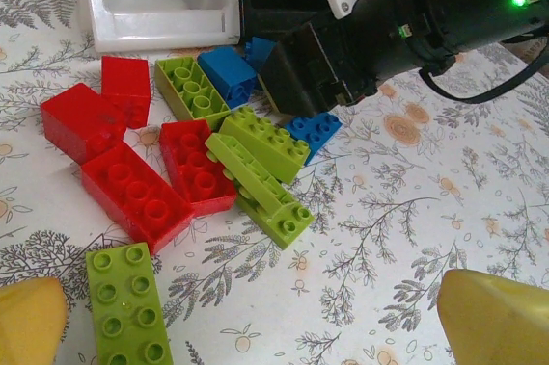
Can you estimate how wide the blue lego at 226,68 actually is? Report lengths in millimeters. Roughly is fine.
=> 48
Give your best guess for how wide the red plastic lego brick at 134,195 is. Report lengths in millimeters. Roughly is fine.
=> 36
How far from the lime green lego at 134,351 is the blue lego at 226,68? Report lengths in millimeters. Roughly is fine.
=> 203
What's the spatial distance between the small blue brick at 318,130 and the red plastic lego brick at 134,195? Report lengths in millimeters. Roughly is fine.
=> 151
